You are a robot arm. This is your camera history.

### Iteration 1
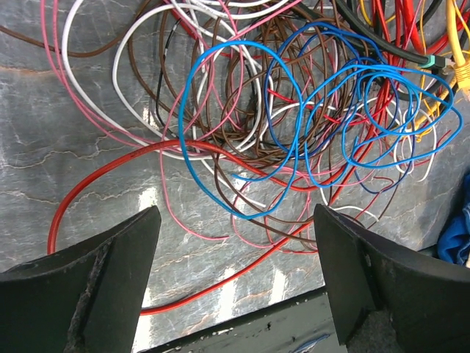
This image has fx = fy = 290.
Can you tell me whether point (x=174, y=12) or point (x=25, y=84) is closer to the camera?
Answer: Point (x=25, y=84) is nearer the lens.
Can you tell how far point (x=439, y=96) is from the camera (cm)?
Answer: Around 31.8 centimeters.
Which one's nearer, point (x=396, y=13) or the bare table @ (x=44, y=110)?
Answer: the bare table @ (x=44, y=110)

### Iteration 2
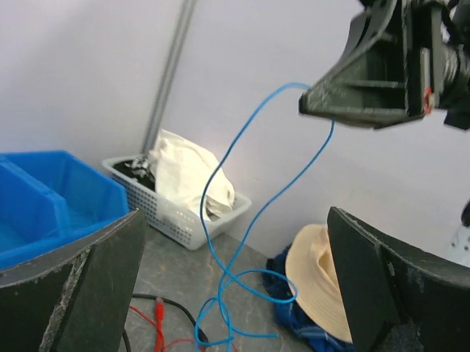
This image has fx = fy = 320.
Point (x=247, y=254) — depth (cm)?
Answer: I'd say 83.4 centimeters.
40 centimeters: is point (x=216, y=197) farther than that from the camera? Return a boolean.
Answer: true
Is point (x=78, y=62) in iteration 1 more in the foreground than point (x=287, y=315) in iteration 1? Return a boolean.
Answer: true
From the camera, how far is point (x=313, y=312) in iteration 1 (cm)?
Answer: It's roughly 31.0 centimeters from the lens.
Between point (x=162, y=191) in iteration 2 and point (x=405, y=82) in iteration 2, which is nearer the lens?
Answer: It's point (x=405, y=82) in iteration 2.
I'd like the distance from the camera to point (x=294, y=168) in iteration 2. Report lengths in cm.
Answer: It's 84.0 centimeters away.
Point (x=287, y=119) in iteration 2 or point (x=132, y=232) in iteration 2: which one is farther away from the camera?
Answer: Looks like point (x=287, y=119) in iteration 2.
